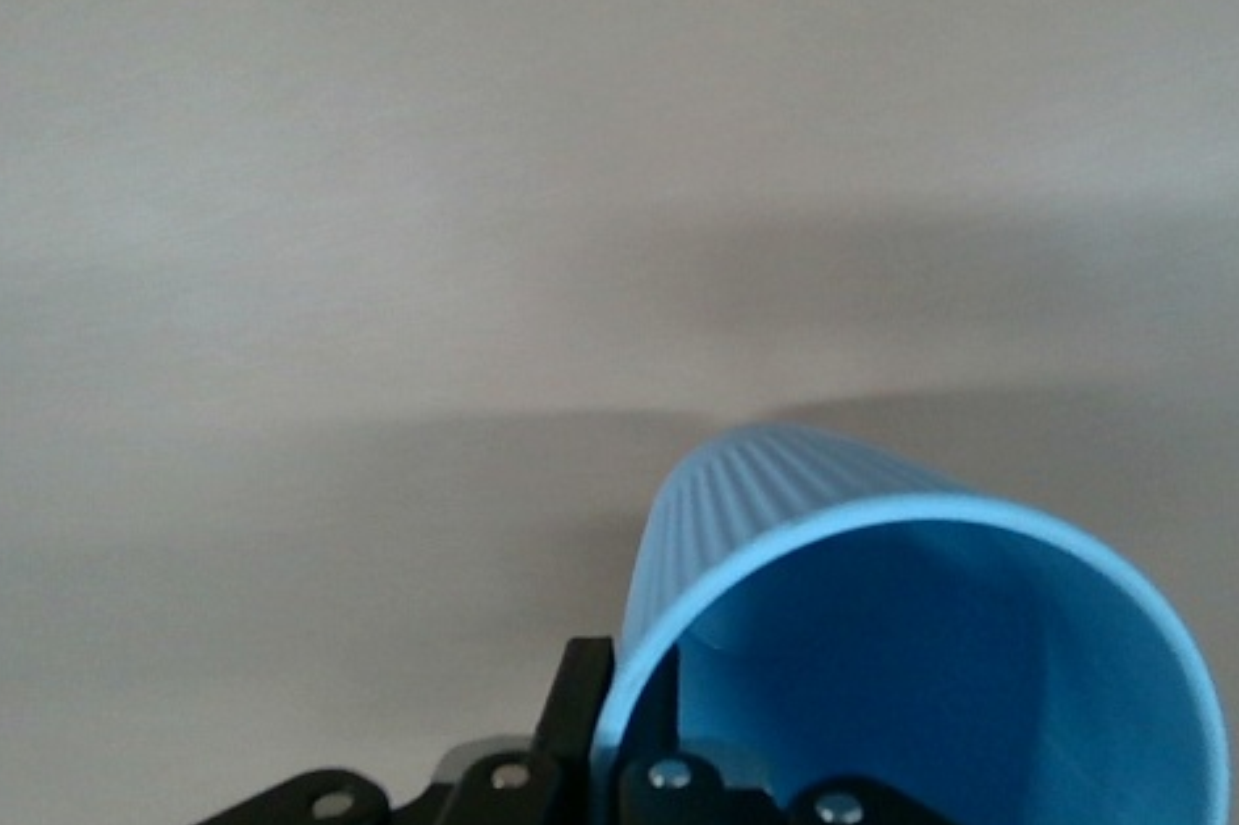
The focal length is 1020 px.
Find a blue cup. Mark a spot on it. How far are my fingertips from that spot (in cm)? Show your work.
Where the fingertips would meet: pixel (616, 740), depth ~ 16.4 cm
Blue cup: pixel (885, 621), depth ~ 21.6 cm
Forward = object depth - fingertip depth = 21.6 - 16.4 = 5.2 cm
Right of the fingertips ~ 5.4 cm
Down from the fingertips ~ -0.6 cm
Straight-line distance = sqrt(forward**2 + right**2 + down**2) = sqrt(5.2**2 + 5.4**2 + (-0.6)**2) = 7.5 cm
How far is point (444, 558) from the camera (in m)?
0.251
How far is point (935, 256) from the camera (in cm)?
24.9
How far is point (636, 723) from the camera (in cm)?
13.3
